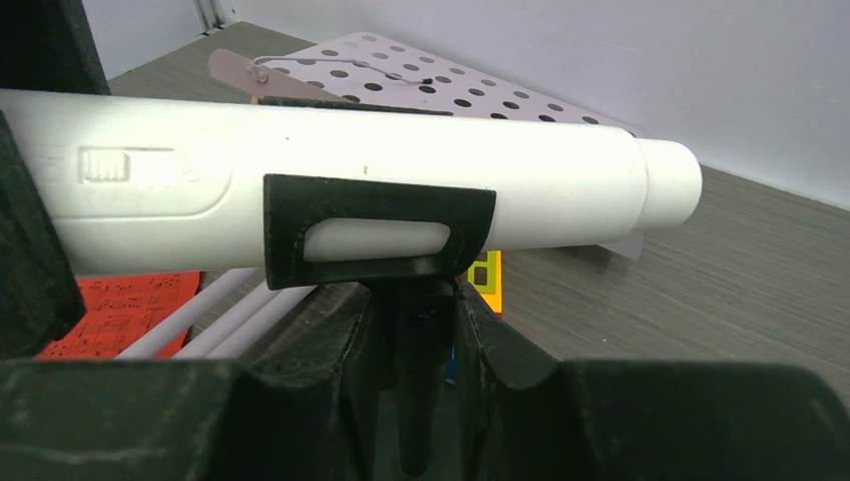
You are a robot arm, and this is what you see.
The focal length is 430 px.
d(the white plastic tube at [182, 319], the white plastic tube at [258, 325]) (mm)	46
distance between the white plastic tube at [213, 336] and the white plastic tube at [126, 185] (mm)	221
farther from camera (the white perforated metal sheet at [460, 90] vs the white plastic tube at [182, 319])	white perforated metal sheet
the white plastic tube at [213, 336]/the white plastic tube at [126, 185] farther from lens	white plastic tube at [213, 336]
